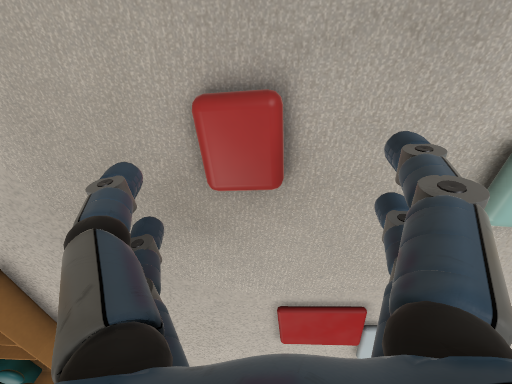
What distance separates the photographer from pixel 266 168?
0.203 metres

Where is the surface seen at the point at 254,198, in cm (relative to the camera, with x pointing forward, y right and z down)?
(25.0, -0.2, 0.7)

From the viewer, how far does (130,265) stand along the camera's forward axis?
0.062m

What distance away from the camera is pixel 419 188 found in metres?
0.073

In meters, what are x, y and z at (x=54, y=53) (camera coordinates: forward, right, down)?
(0.188, -0.163, -0.112)

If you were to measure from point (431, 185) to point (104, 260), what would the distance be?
0.097m

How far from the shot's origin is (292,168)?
22.7cm

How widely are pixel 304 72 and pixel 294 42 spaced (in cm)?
2.2

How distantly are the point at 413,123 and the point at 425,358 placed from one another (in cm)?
21.2

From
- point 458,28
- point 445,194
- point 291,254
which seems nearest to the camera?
point 445,194

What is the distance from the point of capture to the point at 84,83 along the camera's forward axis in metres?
0.199

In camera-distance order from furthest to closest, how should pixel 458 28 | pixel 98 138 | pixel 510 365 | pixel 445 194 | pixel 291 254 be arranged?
pixel 291 254
pixel 98 138
pixel 458 28
pixel 445 194
pixel 510 365

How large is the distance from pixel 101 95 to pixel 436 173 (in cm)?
24.6

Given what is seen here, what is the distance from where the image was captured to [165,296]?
36.3 cm

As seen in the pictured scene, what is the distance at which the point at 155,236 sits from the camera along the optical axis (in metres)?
0.133

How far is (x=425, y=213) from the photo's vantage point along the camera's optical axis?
2.49 inches

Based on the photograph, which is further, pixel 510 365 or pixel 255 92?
pixel 255 92

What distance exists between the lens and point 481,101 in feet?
0.602

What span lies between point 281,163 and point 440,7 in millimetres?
150

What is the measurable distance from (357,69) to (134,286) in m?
0.200

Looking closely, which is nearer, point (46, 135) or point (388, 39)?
point (388, 39)

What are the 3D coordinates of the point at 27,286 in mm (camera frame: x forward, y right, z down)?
(378, -373, 154)

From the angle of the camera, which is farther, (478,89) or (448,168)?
(478,89)
